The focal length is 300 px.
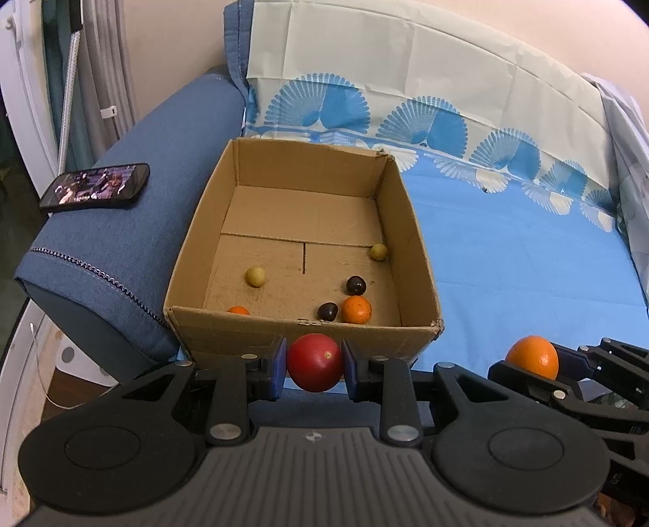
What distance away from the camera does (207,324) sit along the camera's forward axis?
0.275m

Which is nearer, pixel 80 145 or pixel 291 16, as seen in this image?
pixel 291 16

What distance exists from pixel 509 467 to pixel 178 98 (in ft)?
2.344

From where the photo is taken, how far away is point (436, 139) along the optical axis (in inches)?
28.79

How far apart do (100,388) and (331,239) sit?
780 mm

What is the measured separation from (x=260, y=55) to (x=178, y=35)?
38.0cm

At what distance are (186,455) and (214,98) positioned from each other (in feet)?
2.235

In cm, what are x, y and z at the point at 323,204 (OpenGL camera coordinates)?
(1.2, 12.1, -53.4)

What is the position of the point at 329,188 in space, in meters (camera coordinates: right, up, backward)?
(0.025, 0.153, -0.544)

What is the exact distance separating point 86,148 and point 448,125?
3.381 ft

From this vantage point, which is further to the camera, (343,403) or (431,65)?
(431,65)

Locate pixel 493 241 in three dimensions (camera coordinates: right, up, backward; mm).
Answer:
(381, 64, -568)

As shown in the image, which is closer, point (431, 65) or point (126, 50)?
point (431, 65)

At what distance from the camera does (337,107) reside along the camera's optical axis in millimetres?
687

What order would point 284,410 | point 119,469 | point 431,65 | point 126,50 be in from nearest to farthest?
point 119,469, point 284,410, point 431,65, point 126,50

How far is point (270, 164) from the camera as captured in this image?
0.507 metres

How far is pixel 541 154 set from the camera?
0.710 metres

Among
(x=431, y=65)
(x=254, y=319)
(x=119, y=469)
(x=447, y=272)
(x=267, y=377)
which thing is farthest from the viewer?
(x=431, y=65)

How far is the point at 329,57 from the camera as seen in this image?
0.601 meters

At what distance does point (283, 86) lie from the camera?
0.642 metres

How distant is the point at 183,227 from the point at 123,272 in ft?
0.409

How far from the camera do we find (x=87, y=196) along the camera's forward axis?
0.914 feet

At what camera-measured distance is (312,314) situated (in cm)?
39.3
